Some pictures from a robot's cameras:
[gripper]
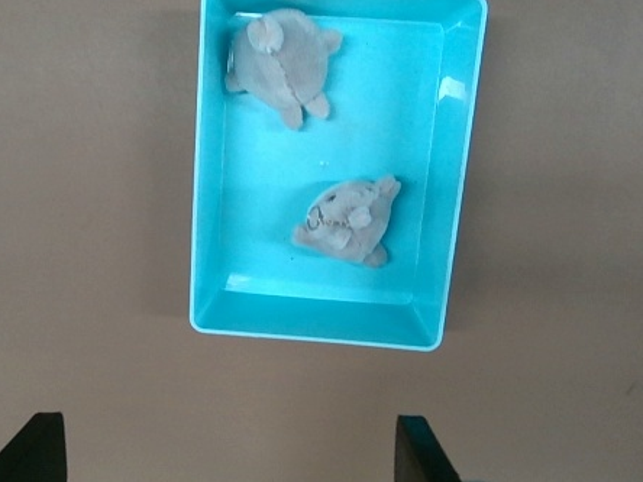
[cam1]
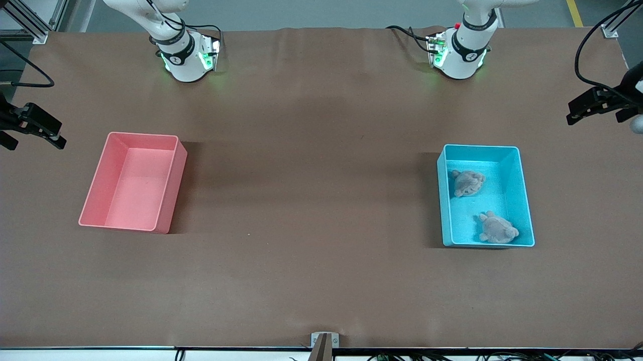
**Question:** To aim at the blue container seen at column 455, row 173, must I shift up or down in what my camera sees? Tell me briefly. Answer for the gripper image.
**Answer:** Should be up.

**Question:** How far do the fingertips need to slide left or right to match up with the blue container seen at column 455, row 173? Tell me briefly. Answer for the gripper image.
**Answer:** Roughly 18.3cm right.

